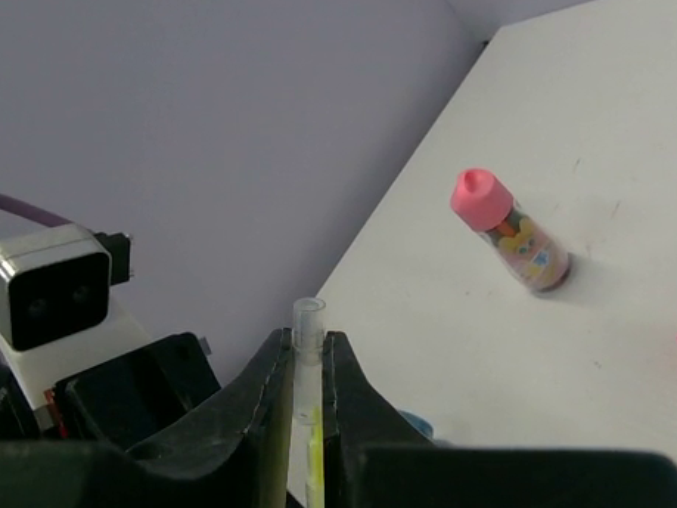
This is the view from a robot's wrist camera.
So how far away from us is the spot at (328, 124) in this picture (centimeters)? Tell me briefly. The distance from the camera to the spot at (328, 124) is 82.9 cm.
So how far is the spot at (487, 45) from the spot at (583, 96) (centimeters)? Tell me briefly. The spot at (487, 45) and the spot at (583, 96) are 33.7 cm apart.
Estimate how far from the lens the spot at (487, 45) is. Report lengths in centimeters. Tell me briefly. Along the camera's viewing axis, the spot at (487, 45) is 92.9 cm out.
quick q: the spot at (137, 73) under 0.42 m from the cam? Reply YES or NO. NO
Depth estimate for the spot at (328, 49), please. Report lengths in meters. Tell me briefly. The distance from the camera to the spot at (328, 49) is 0.817 m.
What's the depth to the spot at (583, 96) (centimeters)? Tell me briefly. The spot at (583, 96) sits 63.4 cm from the camera.
